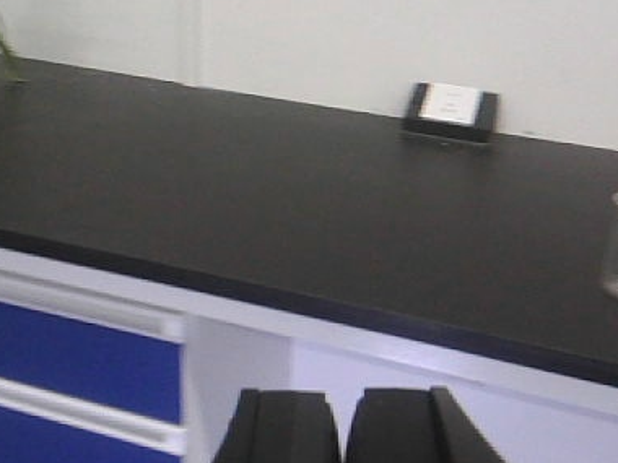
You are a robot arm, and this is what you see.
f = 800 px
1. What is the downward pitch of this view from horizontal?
approx. 23 deg
